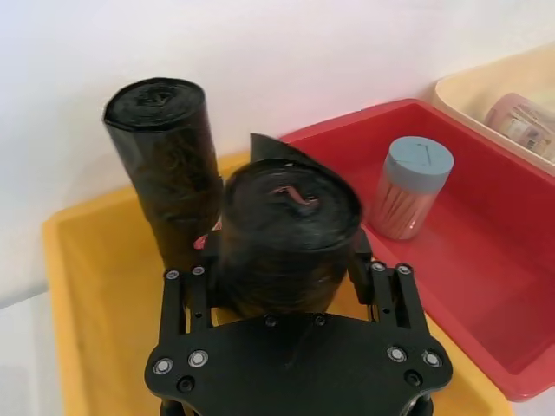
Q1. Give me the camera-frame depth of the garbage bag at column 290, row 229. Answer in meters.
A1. 0.115 meters or so.

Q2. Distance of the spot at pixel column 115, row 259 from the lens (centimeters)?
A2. Depth: 27.6 centimeters.

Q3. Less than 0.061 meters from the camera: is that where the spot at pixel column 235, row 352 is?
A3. no

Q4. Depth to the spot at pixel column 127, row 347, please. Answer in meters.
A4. Roughly 0.236 meters.

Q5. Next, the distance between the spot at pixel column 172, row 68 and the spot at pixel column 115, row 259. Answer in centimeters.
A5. Roughly 15.6 centimeters.

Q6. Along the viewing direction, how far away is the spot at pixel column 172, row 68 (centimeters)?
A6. Estimated at 22.5 centimeters.

